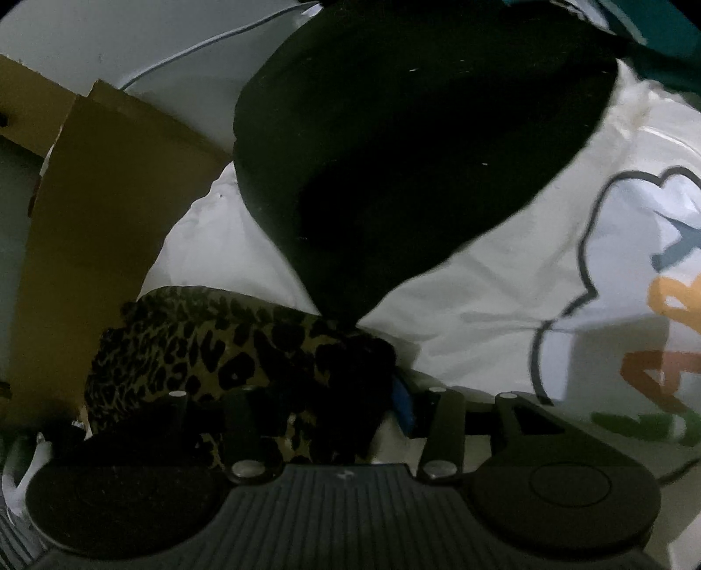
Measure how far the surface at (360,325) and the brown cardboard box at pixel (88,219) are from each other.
38.5 centimeters
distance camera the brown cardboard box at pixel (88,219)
31.0 centimeters
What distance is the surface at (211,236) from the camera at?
28.3 centimeters
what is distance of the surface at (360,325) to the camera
15.7 centimeters
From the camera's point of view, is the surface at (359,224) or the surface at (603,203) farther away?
The surface at (359,224)
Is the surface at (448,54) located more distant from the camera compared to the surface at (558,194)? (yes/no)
Yes
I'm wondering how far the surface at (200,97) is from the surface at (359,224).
28.4 centimeters
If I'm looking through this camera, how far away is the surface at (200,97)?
28.8 centimeters
